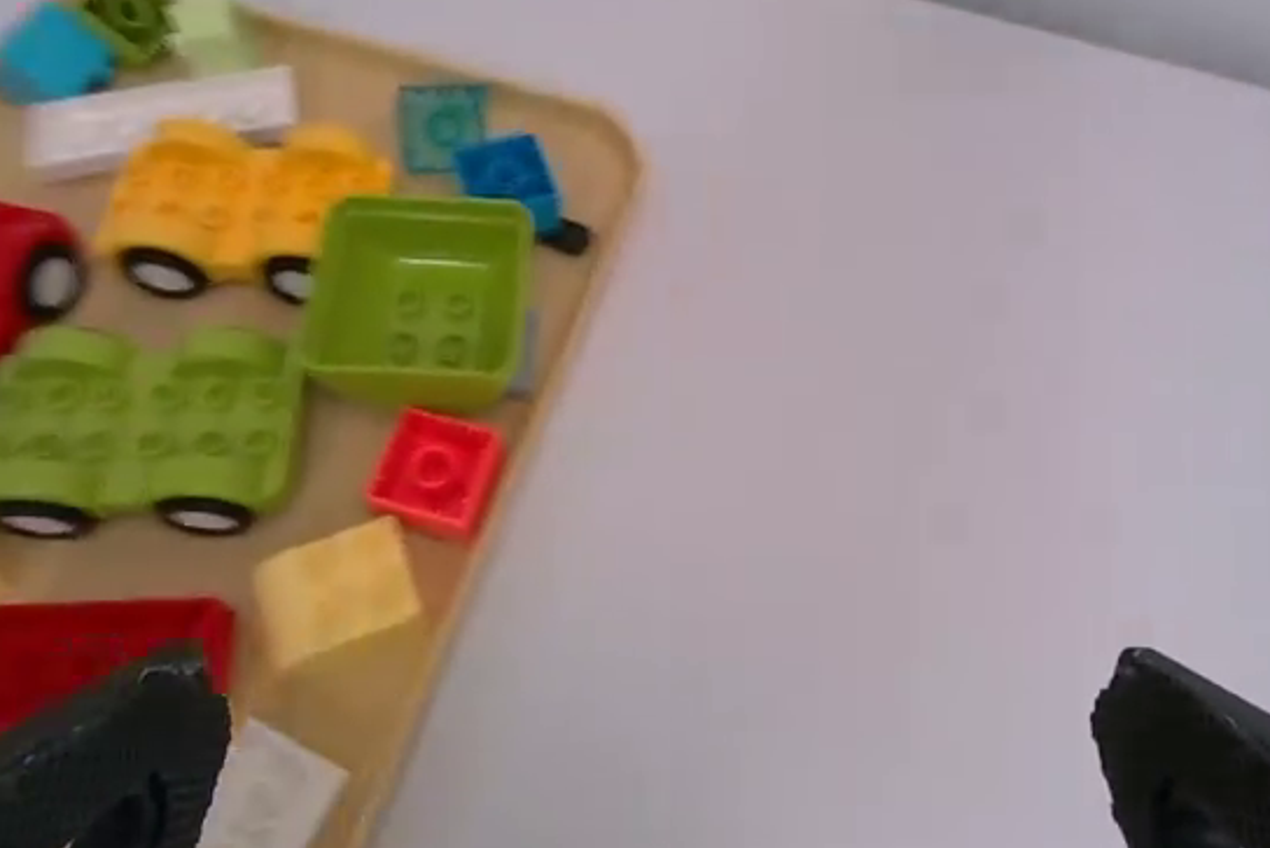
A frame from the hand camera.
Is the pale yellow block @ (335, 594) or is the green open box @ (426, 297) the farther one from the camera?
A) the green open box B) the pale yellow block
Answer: A)
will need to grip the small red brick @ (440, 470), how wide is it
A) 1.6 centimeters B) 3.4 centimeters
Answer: B)
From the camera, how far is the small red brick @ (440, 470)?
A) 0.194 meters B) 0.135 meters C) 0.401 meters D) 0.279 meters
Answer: D)
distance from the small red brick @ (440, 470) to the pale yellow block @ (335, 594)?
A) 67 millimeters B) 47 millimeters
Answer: B)
